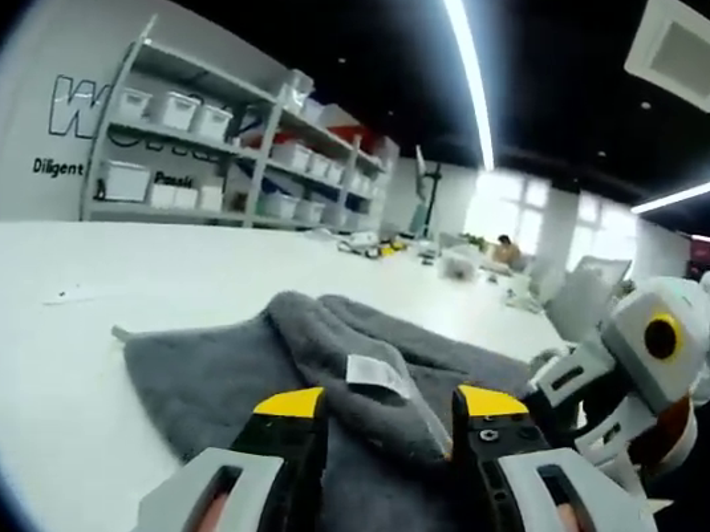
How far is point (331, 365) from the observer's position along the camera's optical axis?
20.4cm

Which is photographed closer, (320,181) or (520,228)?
(320,181)

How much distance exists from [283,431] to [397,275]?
2.532 ft

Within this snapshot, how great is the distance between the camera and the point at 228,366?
200 millimetres

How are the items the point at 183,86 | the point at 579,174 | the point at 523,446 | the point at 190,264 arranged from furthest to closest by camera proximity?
the point at 579,174, the point at 183,86, the point at 190,264, the point at 523,446

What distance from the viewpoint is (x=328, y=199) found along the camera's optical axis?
4237 mm

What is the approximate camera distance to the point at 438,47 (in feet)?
7.130

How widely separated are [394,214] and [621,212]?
5173 mm

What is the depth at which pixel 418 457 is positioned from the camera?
133 millimetres

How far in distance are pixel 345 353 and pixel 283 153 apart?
307.9 cm

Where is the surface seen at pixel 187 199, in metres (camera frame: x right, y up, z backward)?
(-1.453, 0.561, -2.083)

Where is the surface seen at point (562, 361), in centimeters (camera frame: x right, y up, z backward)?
(12.7, -6.0, -13.4)

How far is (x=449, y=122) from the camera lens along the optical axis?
4052 mm

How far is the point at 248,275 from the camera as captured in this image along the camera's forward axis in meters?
0.485

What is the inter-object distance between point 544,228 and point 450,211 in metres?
2.136

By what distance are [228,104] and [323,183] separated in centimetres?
154.5

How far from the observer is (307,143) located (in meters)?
3.616

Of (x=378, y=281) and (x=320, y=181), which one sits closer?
(x=378, y=281)

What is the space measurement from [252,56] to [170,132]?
5.208 feet

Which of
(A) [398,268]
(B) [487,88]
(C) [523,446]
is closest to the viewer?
(C) [523,446]

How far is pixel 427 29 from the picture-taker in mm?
1924

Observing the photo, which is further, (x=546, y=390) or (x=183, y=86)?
(x=183, y=86)

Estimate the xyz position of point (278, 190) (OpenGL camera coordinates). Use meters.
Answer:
(-1.030, 0.989, -3.555)
